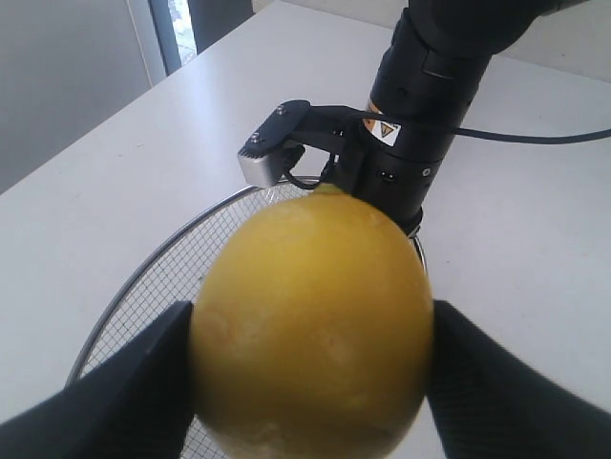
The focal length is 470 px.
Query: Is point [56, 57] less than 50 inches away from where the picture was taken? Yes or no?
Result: Yes
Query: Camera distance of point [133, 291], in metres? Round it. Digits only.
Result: 0.37
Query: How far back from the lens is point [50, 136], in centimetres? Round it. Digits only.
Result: 94
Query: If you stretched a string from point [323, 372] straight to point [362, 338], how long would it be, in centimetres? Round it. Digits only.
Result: 1
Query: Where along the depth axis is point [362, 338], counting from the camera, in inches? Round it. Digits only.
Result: 3
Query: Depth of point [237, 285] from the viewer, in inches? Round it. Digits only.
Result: 4
